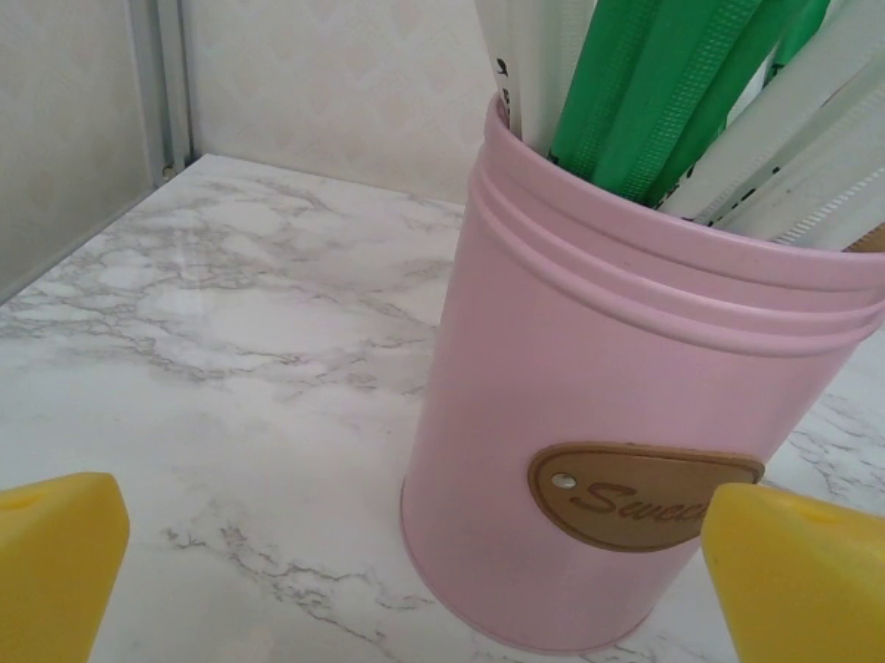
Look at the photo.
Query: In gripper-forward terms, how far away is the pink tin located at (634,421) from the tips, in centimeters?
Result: 3.2 cm
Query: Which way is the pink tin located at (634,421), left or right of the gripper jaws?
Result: right
